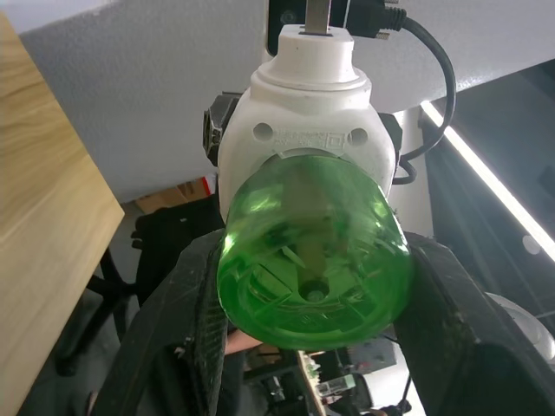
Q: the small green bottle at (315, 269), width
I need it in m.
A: 0.038 m
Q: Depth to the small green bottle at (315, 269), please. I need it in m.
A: 0.070 m
